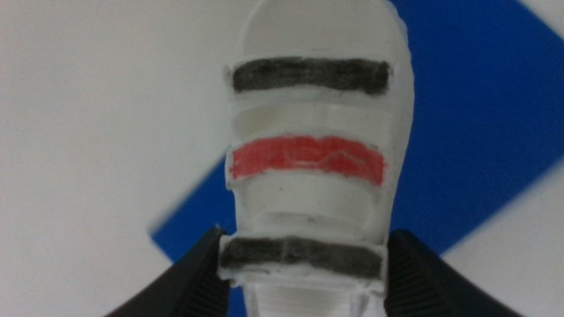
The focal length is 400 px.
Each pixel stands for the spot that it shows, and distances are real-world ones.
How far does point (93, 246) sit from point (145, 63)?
3.97 inches

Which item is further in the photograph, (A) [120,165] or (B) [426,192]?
(A) [120,165]

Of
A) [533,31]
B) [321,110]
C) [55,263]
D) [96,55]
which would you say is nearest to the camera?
[321,110]

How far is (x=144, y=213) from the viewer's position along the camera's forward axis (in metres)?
0.20

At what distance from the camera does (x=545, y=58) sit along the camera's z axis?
14.8cm

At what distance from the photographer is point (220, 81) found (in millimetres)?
181

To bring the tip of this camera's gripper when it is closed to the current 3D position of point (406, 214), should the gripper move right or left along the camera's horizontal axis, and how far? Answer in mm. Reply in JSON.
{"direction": "right", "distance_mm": 49}

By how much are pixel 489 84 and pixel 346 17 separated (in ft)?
0.27

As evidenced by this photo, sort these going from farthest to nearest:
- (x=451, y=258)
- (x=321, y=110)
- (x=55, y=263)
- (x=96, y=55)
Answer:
(x=55, y=263)
(x=96, y=55)
(x=451, y=258)
(x=321, y=110)

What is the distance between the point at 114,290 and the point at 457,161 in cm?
18.2

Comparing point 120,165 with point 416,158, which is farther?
point 120,165

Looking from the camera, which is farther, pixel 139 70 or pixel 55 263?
pixel 55 263

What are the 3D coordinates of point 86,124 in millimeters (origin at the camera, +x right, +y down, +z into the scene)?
(-96, -18, 202)

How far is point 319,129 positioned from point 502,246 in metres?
0.12

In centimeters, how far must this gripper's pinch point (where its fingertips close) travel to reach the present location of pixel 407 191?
7.4

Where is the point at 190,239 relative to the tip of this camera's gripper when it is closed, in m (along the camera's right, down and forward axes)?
(-0.050, 0.007, 0.079)

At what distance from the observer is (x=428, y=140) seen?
0.539ft

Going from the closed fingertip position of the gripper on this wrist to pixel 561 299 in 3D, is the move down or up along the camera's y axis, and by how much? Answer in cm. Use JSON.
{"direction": "down", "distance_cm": 2.5}

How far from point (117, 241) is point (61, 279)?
4.6cm

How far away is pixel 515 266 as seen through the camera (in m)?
0.17

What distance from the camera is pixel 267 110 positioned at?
0.317 ft

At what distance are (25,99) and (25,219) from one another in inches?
2.63

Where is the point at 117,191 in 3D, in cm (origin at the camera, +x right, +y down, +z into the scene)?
(-8.1, 1.6, 20.4)

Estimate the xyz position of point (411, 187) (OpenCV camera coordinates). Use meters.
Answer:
(0.058, 0.011, 0.170)

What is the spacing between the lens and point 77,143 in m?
0.21

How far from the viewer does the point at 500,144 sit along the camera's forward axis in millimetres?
158

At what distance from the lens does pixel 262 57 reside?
0.10 meters
